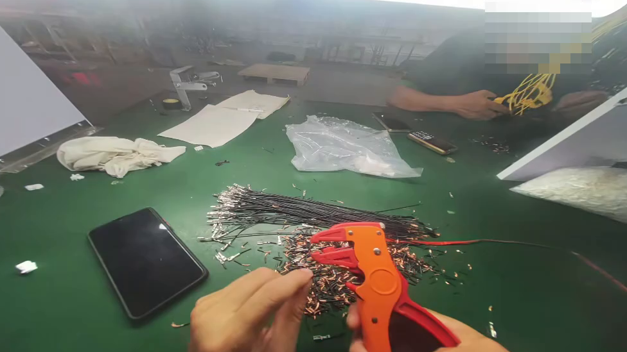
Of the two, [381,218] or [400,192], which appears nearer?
[381,218]

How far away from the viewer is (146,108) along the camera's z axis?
24.16 inches

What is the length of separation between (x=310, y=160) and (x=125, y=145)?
346 mm

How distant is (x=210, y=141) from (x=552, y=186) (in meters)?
0.703

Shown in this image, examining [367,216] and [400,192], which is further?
[400,192]

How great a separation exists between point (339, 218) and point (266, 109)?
53.8 centimetres

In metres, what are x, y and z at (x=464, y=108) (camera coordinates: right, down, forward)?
(0.453, -0.270, 0.659)

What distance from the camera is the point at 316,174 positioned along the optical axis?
0.417 metres

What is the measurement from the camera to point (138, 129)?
487 millimetres

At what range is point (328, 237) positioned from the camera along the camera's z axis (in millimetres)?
175

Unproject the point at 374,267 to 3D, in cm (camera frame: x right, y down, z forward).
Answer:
(5.0, 10.0, 16.6)

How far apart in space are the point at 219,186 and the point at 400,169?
344 mm

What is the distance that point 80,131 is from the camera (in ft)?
1.454

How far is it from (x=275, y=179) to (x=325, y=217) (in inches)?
5.53

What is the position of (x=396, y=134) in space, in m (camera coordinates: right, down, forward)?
(0.245, -0.163, 0.630)

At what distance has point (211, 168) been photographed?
0.394 meters

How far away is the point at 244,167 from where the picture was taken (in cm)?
40.8

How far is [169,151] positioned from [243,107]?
344 millimetres

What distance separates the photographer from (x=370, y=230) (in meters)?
0.184

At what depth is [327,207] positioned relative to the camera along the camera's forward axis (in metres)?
0.335
